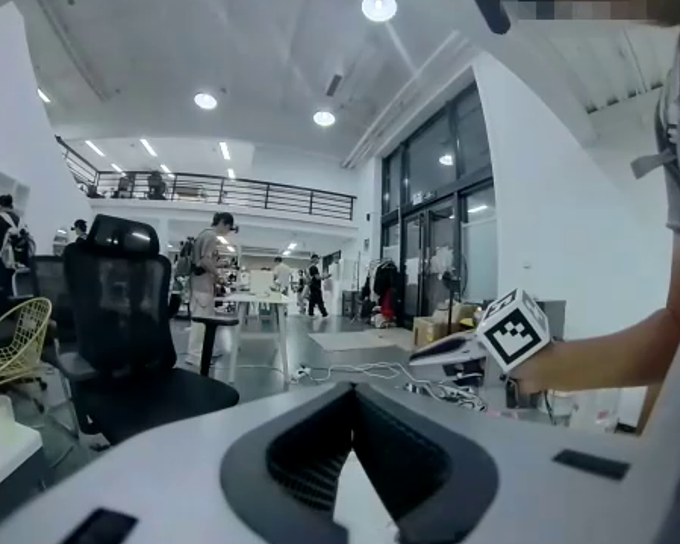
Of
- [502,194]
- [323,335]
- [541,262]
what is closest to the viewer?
[541,262]

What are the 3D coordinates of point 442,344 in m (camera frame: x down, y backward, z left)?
(0.116, -0.334, -0.163)

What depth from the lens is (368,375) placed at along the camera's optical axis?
220.6cm

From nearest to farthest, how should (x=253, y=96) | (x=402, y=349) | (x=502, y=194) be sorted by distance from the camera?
(x=502, y=194) → (x=402, y=349) → (x=253, y=96)

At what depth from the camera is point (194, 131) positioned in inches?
196.94

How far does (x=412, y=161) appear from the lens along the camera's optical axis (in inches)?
184.20

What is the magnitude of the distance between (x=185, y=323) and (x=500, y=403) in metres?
4.58

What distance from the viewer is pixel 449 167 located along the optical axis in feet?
11.92

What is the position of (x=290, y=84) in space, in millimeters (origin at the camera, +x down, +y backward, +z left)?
(-4142, -4180, 1129)

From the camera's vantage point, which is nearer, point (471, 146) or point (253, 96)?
point (471, 146)

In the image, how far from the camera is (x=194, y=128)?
4.94 metres

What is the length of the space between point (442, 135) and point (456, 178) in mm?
1114

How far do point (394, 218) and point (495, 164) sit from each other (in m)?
2.79

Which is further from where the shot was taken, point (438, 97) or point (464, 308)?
point (438, 97)

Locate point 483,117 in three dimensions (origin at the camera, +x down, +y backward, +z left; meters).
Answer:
(-2.513, -2.895, -2.294)

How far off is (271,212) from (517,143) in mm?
5099

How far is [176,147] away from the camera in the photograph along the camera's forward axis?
541.5 centimetres

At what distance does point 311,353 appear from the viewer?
278.0 cm

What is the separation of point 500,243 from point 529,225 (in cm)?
40.7

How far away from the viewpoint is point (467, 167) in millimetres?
3278

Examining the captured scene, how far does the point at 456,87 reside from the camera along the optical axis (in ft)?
10.03

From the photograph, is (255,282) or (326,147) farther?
(326,147)

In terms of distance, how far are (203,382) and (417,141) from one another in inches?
216.28
